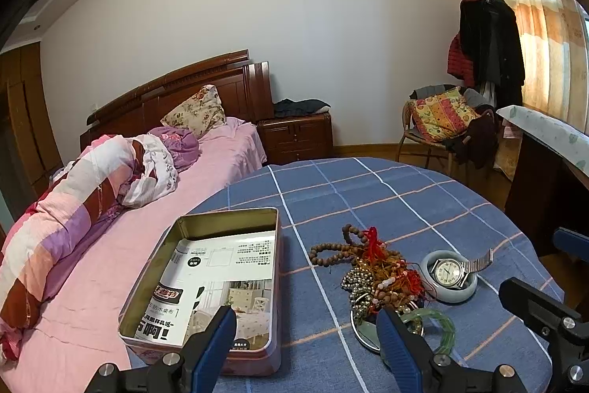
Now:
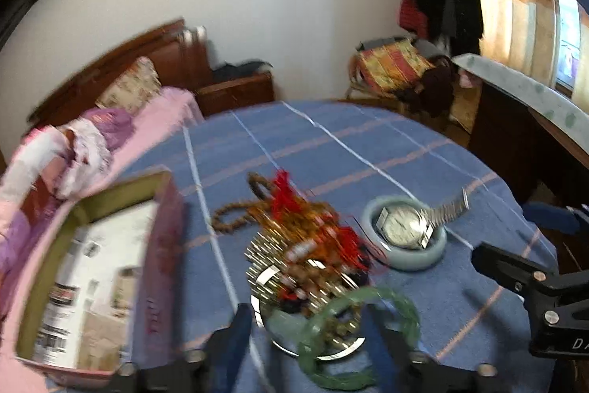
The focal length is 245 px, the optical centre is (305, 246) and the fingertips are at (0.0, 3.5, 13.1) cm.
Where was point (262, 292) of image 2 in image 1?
[358, 308]
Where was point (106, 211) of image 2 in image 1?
[207, 232]
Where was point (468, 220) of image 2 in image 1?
[494, 270]
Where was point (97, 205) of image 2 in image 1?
[197, 225]
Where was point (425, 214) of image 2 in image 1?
[464, 265]
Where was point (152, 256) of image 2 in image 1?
[276, 276]
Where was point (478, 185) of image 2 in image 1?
[506, 242]
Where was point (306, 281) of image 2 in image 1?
[388, 303]
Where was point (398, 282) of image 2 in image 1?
[442, 310]
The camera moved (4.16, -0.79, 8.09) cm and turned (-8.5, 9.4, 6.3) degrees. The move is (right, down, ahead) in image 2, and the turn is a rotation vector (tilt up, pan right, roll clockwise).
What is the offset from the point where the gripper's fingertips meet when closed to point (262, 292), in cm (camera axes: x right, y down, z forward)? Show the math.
In image 1: (358, 308)
Lens distortion: too large to triangulate
Estimated depth ≈ 14.2 cm
Right of the camera = (x - centre x) * depth / focal length = (262 - 305) * 14.2 / 245 = -2.5 cm
Down from the camera = (y - centre y) * depth / focal length = (292 - 246) * 14.2 / 245 = 2.7 cm
Offset = (right, down, depth) - fingertips = (-2.5, 2.7, 14.2) - (0.0, 3.5, 13.1) = (-2.5, -0.8, 1.1) cm
Between the fingers? maybe
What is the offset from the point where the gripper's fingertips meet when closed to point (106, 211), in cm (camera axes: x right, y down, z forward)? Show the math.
In image 1: (207, 232)
Lens distortion: too large to triangulate
Estimated depth ≈ 21.7 cm
Right of the camera ≈ -23.6 cm
Down from the camera ≈ -4.1 cm
Offset = (right, down, depth) - fingertips = (-23.6, -4.1, 21.7) - (0.0, 3.5, 13.1) = (-23.6, -7.6, 8.6) cm
Between the fingers? no
